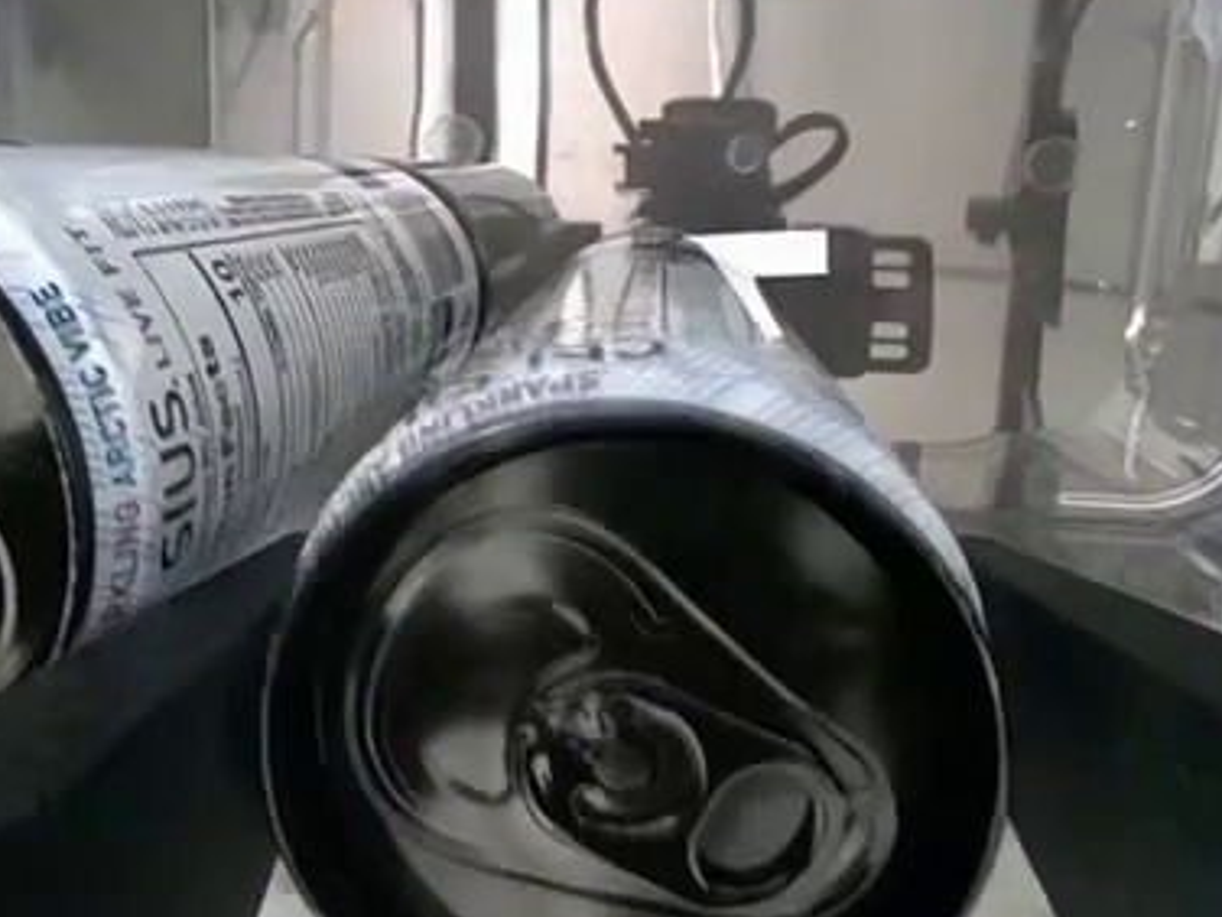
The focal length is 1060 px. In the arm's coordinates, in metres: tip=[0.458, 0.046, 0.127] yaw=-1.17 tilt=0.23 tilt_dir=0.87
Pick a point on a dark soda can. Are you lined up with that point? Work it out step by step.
Dark soda can: pixel (632, 681)
Going straight down, the gripper lands at: (659, 580)
Error right in the image ≈ -0.001 m
Error up in the image ≈ 0.004 m
Image right, in the arm's axes = (cos(yaw), sin(yaw)) = (cos(-1.17), sin(-1.17)) = (0.390, -0.921)
Image up, in the arm's axes = (-sin(yaw), cos(yaw)) = (0.921, 0.390)
Move = error right · image right + error up · image up = -0.001 · (0.390, -0.921) + 0.004 · (0.921, 0.390) = (0.003, 0.002) m
Goal = tip + move = (0.458, 0.046) + (0.003, 0.002) = (0.461, 0.048) m
Length of the move = √(0.003² + 0.002²) = 0.004 m
Lined up (within 0.02 m)? 0.004 < 0.02, so yes
